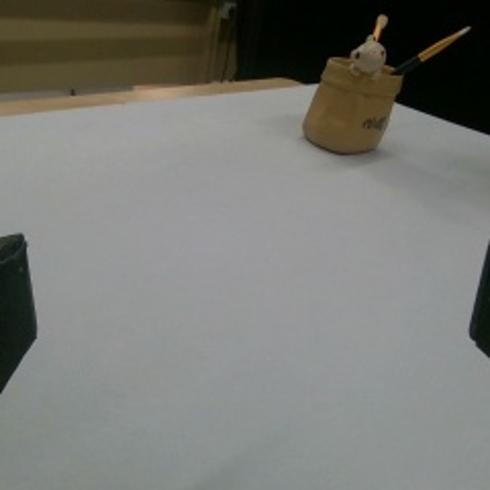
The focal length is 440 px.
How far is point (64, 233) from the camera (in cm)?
26.0
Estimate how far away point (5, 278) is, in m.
0.080
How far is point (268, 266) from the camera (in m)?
0.262
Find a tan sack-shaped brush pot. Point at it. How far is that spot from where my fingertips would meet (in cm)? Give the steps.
Where the fingertips would meet: at (245, 252), depth ≈ 11.2 cm
Tan sack-shaped brush pot: at (346, 121), depth ≈ 41.8 cm
Forward = object depth − fingertip depth = 41.8 − 11.2 = 30.6 cm
Right of the fingertips ≈ 12.2 cm
Down from the fingertips ≈ -11.9 cm
Straight-line distance = √(forward² + right² + down²) = √(30.6² + 12.2² + (-11.9)²) = 35.0 cm
